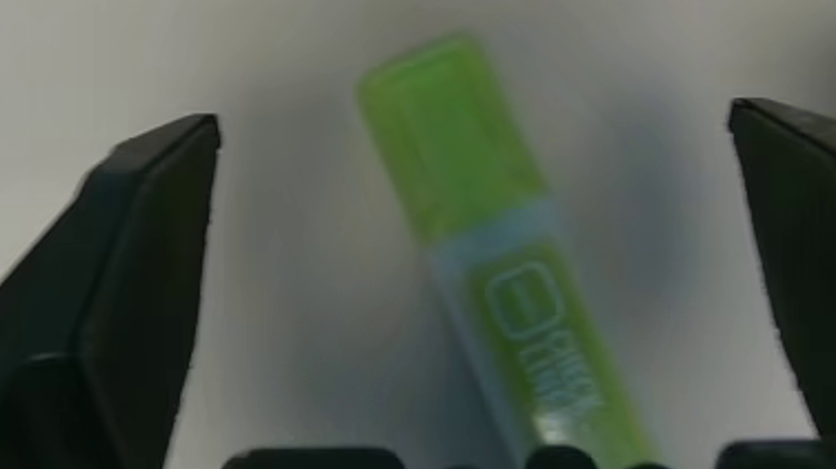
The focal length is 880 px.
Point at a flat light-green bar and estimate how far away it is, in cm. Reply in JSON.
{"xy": [501, 258], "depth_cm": 15.4}
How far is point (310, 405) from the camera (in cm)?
15.8
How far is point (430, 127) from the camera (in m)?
0.160
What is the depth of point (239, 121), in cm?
17.0
